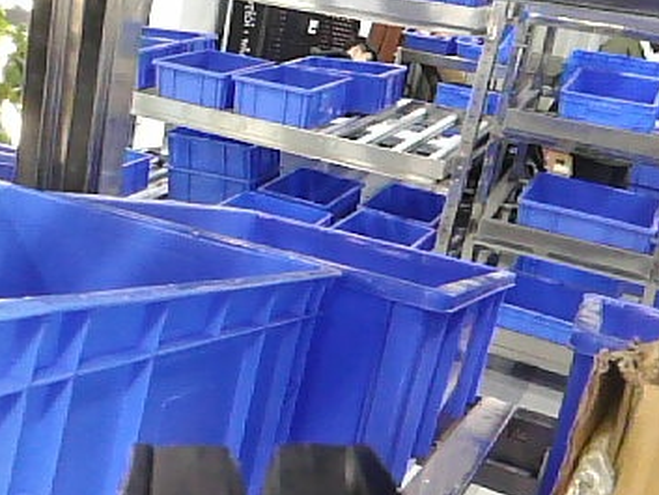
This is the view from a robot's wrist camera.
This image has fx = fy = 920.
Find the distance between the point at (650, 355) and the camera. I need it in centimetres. Roughly 33.3 cm
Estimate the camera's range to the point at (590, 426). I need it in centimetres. Roughly 33.6 cm
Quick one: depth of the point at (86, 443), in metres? Roughly 0.364 m
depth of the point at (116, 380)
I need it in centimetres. Roughly 37.2 cm
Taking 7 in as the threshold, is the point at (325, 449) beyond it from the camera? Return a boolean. False
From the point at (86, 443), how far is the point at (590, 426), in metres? Roughly 0.191 m
